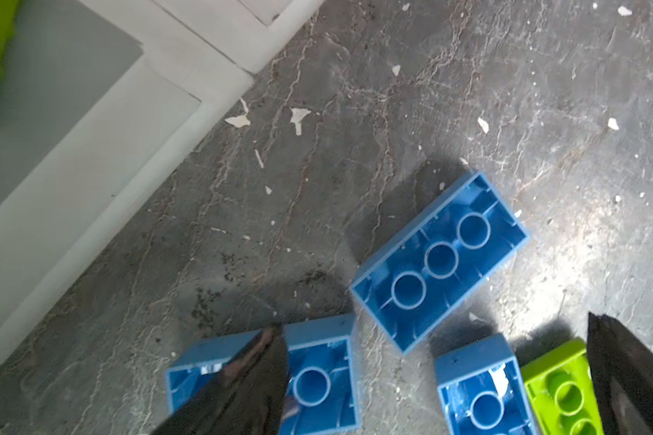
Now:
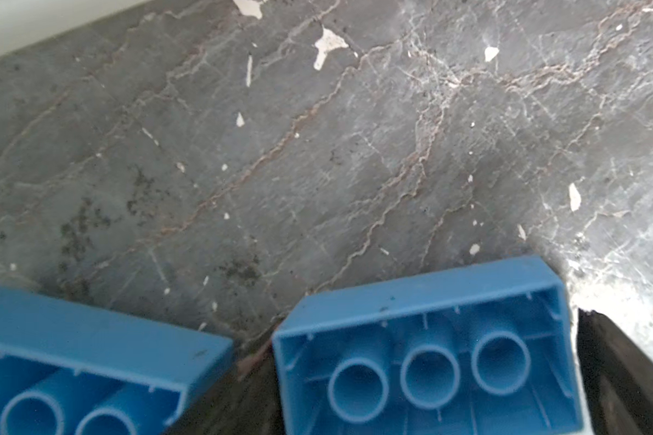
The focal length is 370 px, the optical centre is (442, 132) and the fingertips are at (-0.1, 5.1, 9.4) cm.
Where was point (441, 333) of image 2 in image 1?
[439, 233]
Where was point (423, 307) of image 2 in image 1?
[419, 226]
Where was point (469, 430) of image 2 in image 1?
[475, 273]
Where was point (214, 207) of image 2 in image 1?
[278, 248]
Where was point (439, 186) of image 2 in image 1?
[404, 162]
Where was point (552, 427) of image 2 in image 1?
[516, 245]
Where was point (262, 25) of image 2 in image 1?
[253, 127]
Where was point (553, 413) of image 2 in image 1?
[512, 238]
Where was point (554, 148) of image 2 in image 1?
[459, 103]
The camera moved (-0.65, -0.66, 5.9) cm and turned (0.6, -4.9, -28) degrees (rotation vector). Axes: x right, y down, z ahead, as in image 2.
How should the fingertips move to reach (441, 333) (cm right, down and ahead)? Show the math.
Same point in image 1: (439, 233)
Lens distortion: small
Without the rotation = (439, 233) rotated by (-0.6, 4.9, 28) degrees = (421, 231)
Parallax in y = 231 - 333 = -102 px
Pixels from centre = 231 - 132 = 99 px
Depth = (focal length · move down - pixels from centre · move ahead) / parallax = (370 · (-0.66) - 99 · 5.9) / (-102) = (-244.2 - 584.1) / (-102) = -828.3 / (-102) = 8.1 cm
Right of the camera ≈ 0.0 cm
Down from the camera ≈ 4.1 cm
Offset = (right, down, depth) - fingertips = (0.0, 4.1, 8.1) - (-0.1, 5.1, 9.4) = (0.1, -1.0, -1.3) cm
Between the fingers? maybe
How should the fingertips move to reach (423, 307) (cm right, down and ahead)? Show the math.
Same point in image 1: (419, 226)
Lens distortion: small
Without the rotation = (419, 226) rotated by (-0.6, 4.9, 28) degrees = (407, 215)
Parallax in y = 215 - 307 = -92 px
Pixels from centre = 215 - 132 = 83 px
Depth = (focal length · move down - pixels from centre · move ahead) / parallax = (370 · (-0.66) - 83 · 5.9) / (-92) = (-244.2 - 489.7) / (-92) = -733.9 / (-92) = 8.0 cm
Right of the camera ≈ -0.4 cm
Down from the camera ≈ 3.5 cm
Offset = (right, down, depth) - fingertips = (-0.4, 3.5, 8.0) - (-0.1, 5.1, 9.4) = (-0.3, -1.6, -1.4) cm
Between the fingers? no
